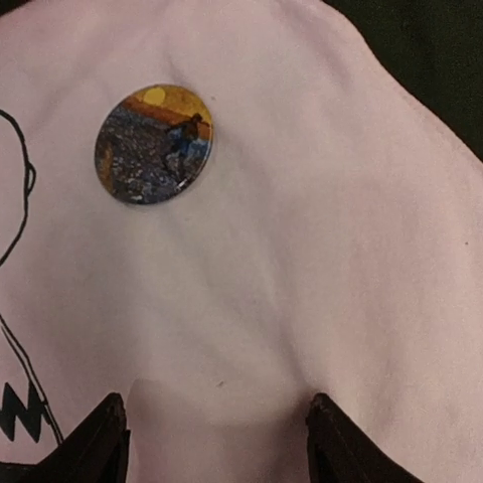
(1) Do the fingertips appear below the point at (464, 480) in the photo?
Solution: No
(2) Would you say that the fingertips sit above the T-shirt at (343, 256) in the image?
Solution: No
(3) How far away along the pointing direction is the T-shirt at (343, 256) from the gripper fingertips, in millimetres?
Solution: 24mm
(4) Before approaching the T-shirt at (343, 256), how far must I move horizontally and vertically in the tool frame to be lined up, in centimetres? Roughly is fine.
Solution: Right 4cm; up 4cm
